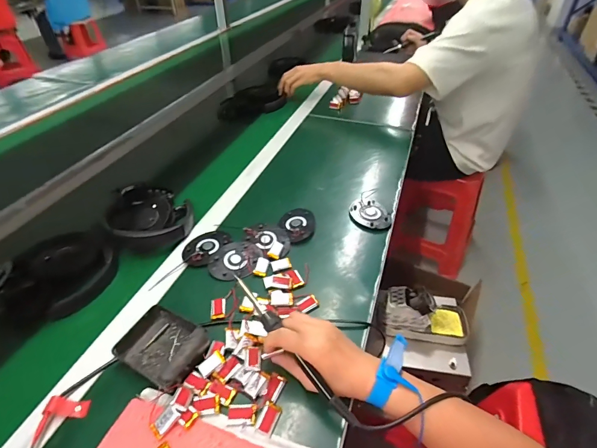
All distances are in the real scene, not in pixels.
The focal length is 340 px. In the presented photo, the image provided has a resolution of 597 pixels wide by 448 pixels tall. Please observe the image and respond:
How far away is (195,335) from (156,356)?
0.065 metres

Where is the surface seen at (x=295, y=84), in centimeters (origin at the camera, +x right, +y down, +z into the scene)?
(-0.8, -41.8, 103.0)

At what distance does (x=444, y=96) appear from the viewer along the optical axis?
1092 millimetres

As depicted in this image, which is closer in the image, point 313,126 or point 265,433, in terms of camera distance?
point 265,433

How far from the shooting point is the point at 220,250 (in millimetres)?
567

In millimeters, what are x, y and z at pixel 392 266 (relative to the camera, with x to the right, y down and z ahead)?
(319, 144, 1170)

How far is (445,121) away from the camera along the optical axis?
1.145 metres

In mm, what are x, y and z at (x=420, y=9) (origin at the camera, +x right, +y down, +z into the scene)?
(713, -1252, 2012)

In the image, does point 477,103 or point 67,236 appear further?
point 477,103

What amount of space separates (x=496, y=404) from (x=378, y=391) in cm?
52.5

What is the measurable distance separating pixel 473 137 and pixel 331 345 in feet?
3.254

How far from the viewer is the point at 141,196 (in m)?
0.655

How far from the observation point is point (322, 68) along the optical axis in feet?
3.300

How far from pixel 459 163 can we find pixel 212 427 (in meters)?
1.146

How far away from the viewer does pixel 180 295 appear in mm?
497

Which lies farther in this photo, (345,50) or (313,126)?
(345,50)

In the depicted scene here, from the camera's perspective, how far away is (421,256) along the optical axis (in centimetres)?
151.0

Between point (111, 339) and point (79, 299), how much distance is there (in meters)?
0.092

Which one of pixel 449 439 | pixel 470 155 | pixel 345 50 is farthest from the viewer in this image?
pixel 345 50

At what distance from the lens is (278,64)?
1321mm

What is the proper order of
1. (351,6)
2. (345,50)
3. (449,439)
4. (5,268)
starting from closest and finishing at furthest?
(449,439)
(5,268)
(345,50)
(351,6)

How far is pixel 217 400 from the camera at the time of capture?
38.9cm

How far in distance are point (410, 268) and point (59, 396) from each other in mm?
997
